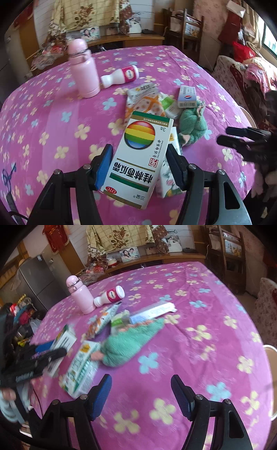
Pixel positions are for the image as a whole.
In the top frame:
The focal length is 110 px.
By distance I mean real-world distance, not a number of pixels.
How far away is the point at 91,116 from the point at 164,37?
1.75 m

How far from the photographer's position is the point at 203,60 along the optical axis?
1.29m

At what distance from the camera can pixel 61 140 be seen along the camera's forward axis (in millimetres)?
202

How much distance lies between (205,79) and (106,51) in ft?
1.88

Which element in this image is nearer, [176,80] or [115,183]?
[115,183]

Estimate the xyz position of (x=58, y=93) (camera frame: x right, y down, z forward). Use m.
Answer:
(-0.294, -0.093, 0.304)

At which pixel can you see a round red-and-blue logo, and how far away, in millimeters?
(187, 97), 230 millimeters

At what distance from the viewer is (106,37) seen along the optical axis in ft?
3.45

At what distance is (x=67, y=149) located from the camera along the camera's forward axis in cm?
19.2

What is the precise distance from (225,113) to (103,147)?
1.220 ft

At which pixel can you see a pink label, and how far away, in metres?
[130, 73], 0.292 metres

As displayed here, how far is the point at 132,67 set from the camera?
0.29 m

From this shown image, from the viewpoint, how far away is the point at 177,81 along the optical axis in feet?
1.12

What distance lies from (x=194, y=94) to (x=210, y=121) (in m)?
0.09

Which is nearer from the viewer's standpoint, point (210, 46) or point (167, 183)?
point (167, 183)

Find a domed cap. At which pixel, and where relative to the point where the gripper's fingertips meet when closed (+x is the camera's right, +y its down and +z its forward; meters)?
[77, 46], offset (-0.137, -0.198, 0.039)

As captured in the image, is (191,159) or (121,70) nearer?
(191,159)

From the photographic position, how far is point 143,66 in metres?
0.40

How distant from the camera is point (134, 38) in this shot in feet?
3.43

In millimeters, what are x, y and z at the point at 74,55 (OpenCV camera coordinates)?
(-146, -146, 180)
